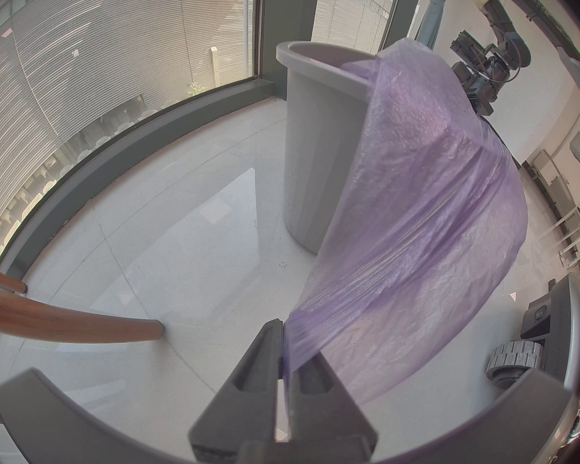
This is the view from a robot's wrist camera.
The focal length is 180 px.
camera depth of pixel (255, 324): 221 millimeters
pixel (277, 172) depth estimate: 366 millimeters
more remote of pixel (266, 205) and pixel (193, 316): Pixel (266, 205)
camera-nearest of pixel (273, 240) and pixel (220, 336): Pixel (220, 336)
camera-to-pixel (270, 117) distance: 479 millimeters
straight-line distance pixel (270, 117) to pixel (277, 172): 243 millimeters
